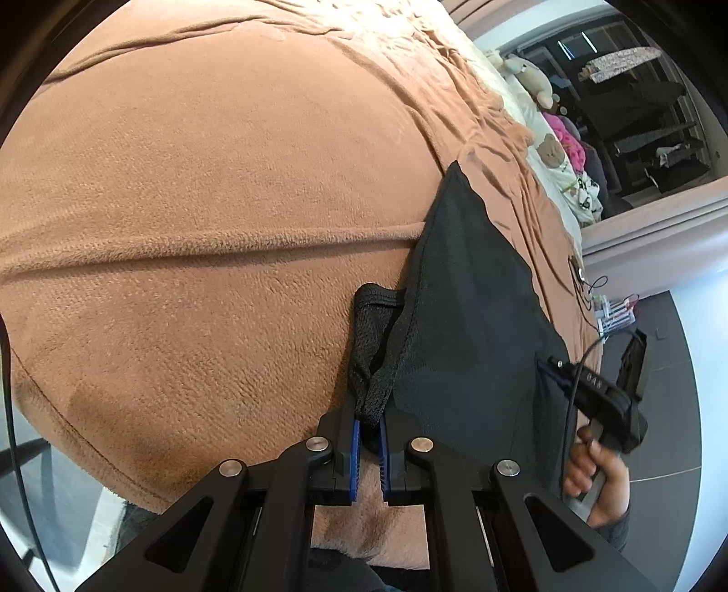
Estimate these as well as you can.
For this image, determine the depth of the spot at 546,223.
Depth: 0.580 m.
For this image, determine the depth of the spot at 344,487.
Depth: 0.067 m.
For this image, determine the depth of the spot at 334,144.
Depth: 0.163 m.
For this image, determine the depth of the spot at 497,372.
Depth: 0.227 m.
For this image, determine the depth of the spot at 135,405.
Depth: 0.067 m.
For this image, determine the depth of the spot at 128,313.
Depth: 0.072 m.
